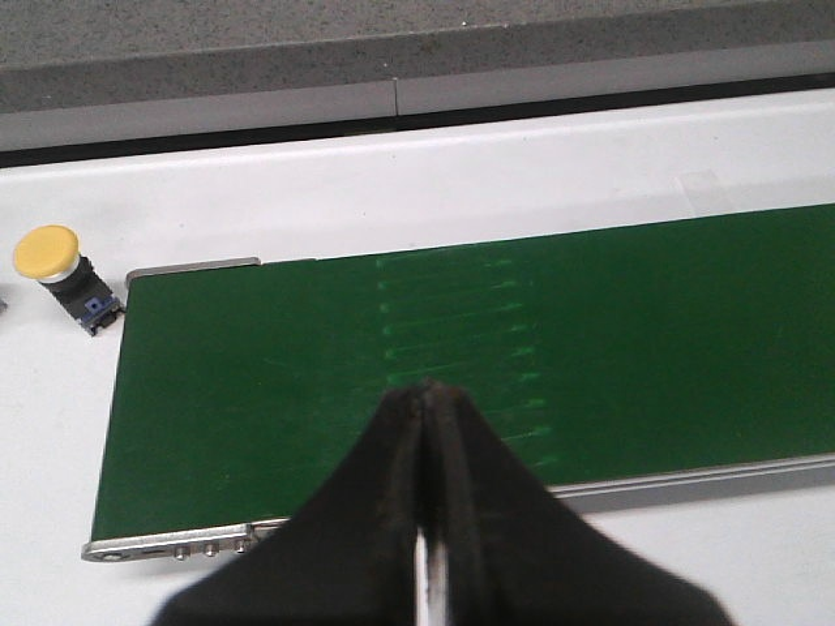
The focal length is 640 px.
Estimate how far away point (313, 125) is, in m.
0.55
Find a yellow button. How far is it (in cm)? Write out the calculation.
Location: (47, 251)
Endpoints: (15, 252), (77, 252)
Span in the image = 77 - 15 = 62 px
True span ~ 3.8 cm
Distance = focal length * true span / span in the image = 640 * 3.8 / 62 = 39.2 cm
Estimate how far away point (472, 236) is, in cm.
47.5
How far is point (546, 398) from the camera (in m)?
0.33
